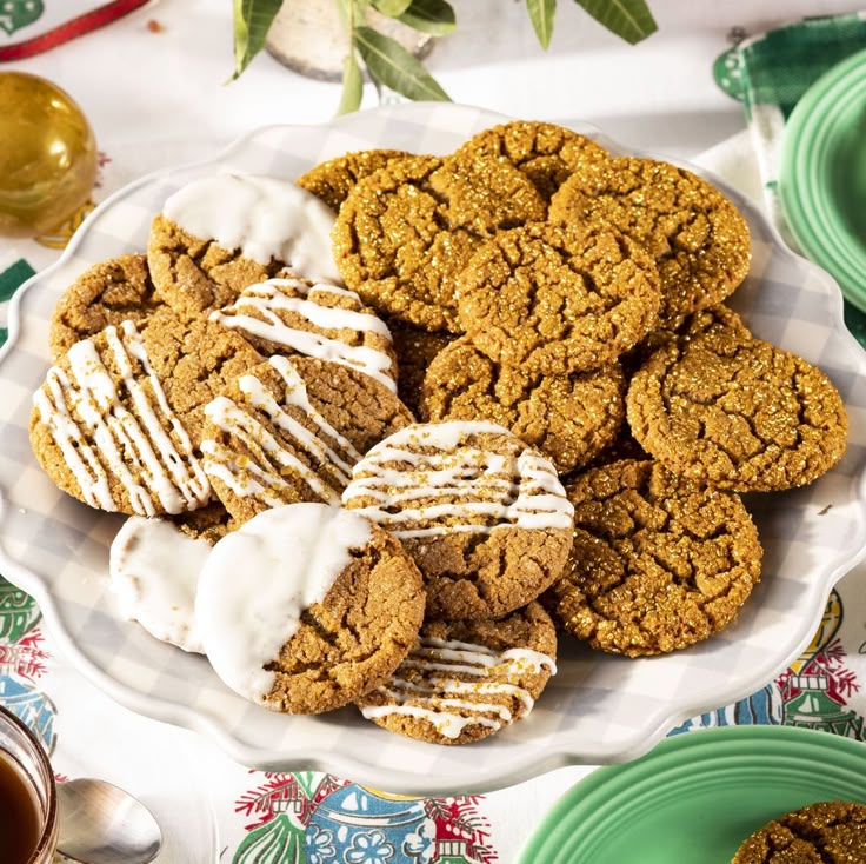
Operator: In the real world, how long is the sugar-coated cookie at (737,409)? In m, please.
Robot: approx. 0.073 m
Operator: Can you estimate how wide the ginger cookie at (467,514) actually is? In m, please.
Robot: approx. 0.069 m
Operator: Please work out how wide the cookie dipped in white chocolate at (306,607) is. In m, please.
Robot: approx. 0.067 m
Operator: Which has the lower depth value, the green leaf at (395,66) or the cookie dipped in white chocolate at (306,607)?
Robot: the cookie dipped in white chocolate
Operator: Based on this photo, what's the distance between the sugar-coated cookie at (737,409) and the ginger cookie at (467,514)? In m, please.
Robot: approx. 0.100 m
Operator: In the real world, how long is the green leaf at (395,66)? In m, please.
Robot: approx. 0.045 m
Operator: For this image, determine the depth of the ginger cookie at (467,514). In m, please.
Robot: approx. 0.555 m
